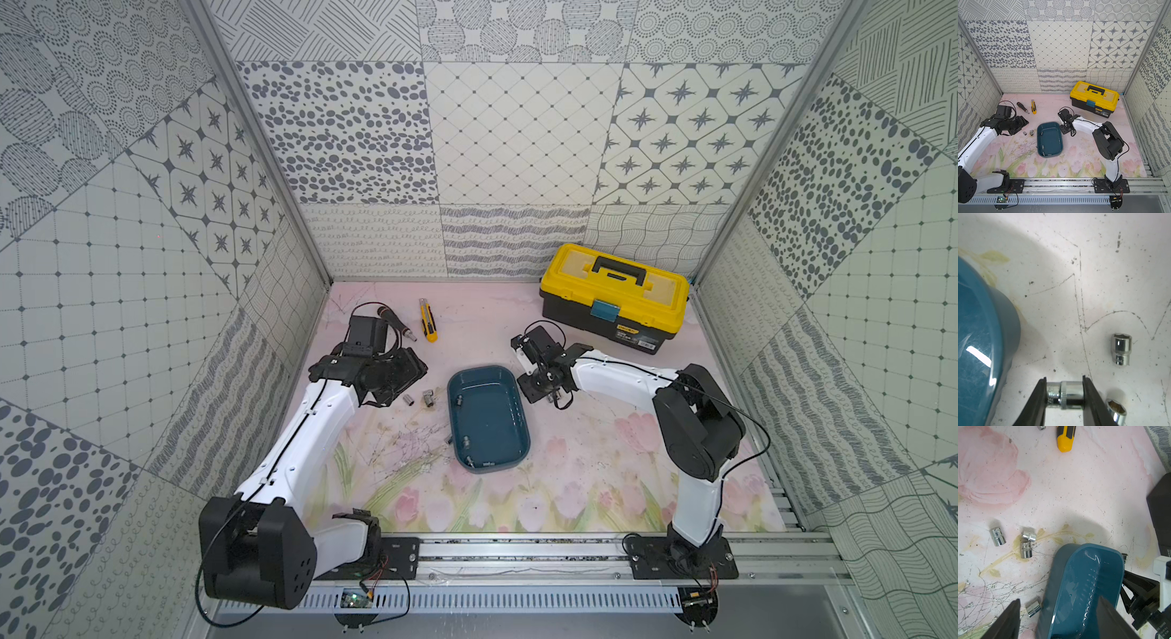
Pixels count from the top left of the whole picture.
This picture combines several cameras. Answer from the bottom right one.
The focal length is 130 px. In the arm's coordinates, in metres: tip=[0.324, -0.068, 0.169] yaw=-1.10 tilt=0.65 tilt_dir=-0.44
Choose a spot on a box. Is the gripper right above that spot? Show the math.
Box: at (1086, 587)
Where the gripper would land: (1015, 558)
Error right in the picture ~ 0.171 m
Error up in the picture ~ -0.095 m
Picture right, in the arm's axes = (cos(yaw), sin(yaw)) = (cos(-1.10), sin(-1.10)) = (0.454, -0.891)
Picture up, in the arm's axes = (-sin(yaw), cos(yaw)) = (0.891, 0.454)
Move = error right * picture right + error up * picture up = 0.171 * (0.454, -0.891) + (-0.095) * (0.891, 0.454) = (-0.007, -0.195) m
Target = tip + move = (0.324, -0.068) + (-0.007, -0.195) = (0.317, -0.263) m
Length of the move = sqrt((-0.007)**2 + (-0.195)**2) = 0.195 m
Lined up (within 0.02 m)? 0.195 >= 0.02, so no
